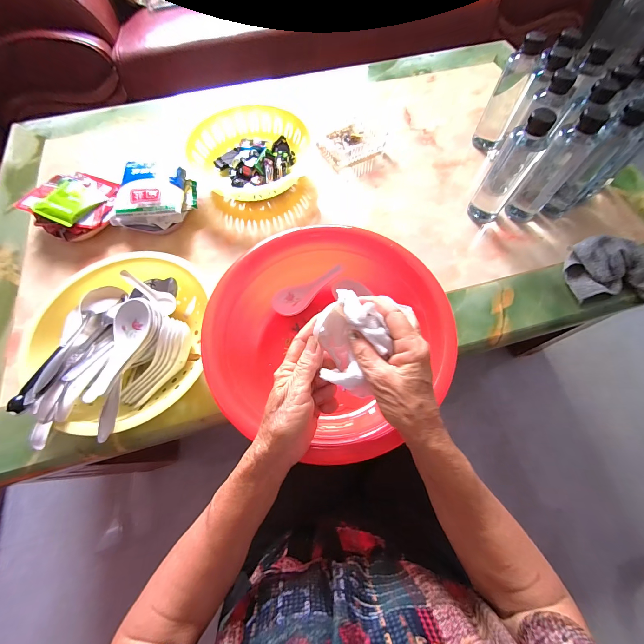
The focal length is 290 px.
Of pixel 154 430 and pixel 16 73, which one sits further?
pixel 16 73

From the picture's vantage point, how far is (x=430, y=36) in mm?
1115

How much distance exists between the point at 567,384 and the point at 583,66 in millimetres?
975

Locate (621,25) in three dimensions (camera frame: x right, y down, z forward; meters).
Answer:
(1.241, -1.230, 1.203)

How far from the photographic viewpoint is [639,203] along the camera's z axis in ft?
1.79

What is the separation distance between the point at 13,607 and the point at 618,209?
1.62 meters

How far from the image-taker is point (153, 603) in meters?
0.24

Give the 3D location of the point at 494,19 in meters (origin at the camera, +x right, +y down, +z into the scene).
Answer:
(0.615, -1.079, 1.034)

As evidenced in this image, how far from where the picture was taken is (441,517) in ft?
0.91

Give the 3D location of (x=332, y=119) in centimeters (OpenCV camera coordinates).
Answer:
(2.5, -46.0, 65.9)

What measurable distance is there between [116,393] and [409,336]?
35.4 cm

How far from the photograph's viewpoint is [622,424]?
0.94 m

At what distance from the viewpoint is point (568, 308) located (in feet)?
1.51

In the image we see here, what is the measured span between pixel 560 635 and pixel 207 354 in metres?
0.39

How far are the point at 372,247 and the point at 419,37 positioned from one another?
1.25m

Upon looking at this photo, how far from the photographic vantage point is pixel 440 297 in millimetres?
372

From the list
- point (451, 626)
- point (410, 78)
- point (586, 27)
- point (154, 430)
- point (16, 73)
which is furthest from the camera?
point (586, 27)

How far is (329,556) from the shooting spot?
354mm

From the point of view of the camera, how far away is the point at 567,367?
103.1 cm

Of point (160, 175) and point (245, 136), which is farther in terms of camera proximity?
point (245, 136)

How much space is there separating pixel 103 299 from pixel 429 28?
1476 mm

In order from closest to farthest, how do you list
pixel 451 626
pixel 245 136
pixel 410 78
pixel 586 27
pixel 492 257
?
pixel 451 626 → pixel 492 257 → pixel 245 136 → pixel 410 78 → pixel 586 27

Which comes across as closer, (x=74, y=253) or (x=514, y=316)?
(x=514, y=316)
